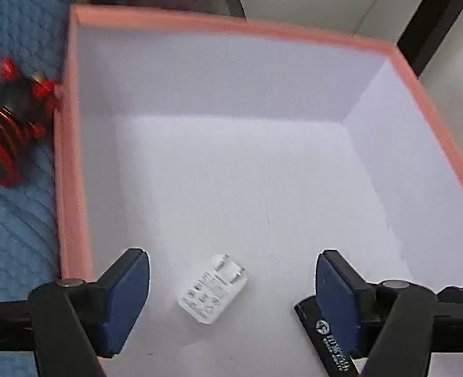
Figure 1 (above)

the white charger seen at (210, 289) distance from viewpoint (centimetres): 31.8
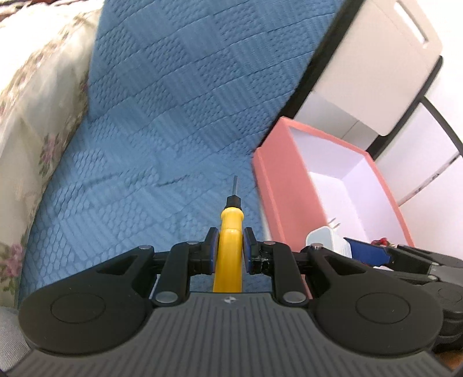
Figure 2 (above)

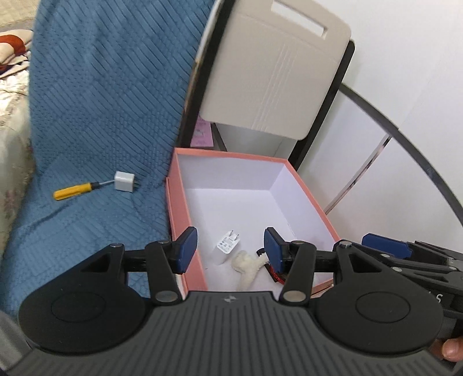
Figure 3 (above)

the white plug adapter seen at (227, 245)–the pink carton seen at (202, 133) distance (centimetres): 93.3
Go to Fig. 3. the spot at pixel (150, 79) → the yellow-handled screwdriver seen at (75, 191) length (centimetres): 29.2
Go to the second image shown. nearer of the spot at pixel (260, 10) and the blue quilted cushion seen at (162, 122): spot at pixel (260, 10)
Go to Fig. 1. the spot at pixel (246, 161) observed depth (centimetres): 46.5
